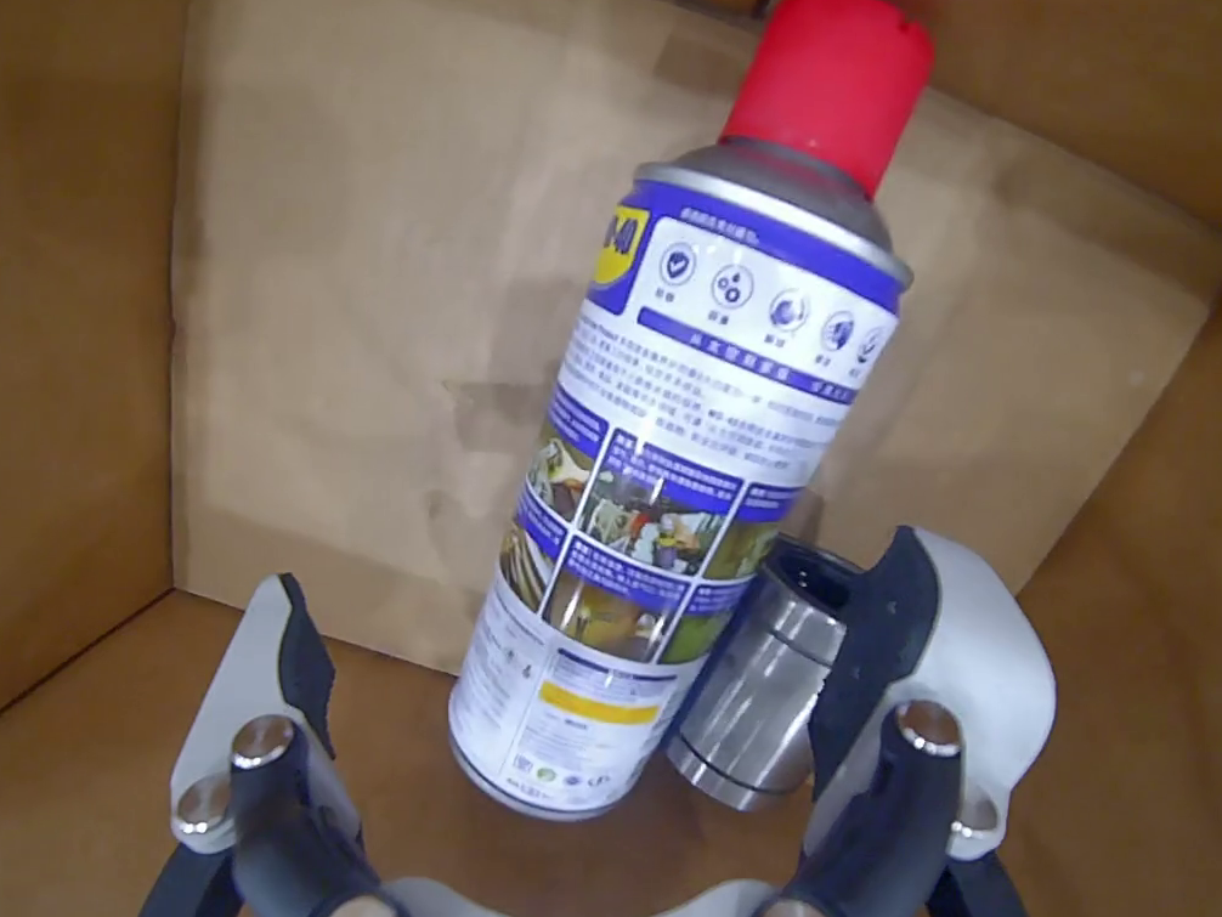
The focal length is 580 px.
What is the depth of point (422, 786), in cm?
18.2
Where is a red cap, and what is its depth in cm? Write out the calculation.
Position in the image: (831, 89)
Edge pixels: (758, 50), (909, 115)
Size in the image = sqrt((909 - 758)^2 + (115 - 50)^2) = 164 px
Physical size ≈ 3.1 cm
Depth = focal length * physical size / size in the image = 580 * 3.1 / 164 = 11.0 cm
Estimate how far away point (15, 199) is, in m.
0.111
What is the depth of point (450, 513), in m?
0.195
